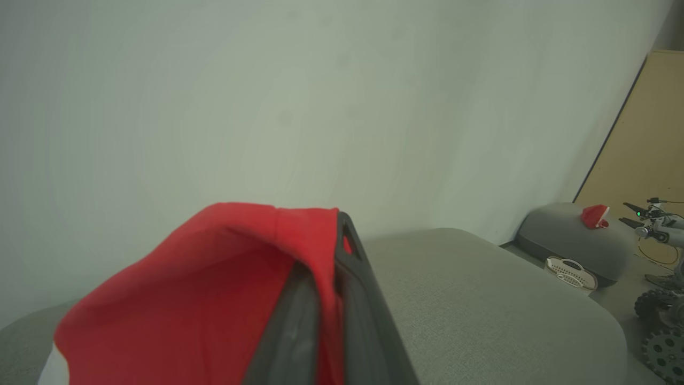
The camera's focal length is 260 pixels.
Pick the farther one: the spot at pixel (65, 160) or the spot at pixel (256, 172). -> The spot at pixel (256, 172)
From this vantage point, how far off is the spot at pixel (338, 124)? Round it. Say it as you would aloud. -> Seventeen inches
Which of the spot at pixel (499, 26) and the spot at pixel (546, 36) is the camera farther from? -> The spot at pixel (546, 36)
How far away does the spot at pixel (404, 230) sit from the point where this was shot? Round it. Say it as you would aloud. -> Twenty-five inches
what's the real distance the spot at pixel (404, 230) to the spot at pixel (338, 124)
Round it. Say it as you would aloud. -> Thirteen inches
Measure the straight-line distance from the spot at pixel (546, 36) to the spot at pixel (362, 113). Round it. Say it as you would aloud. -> Twenty-one inches
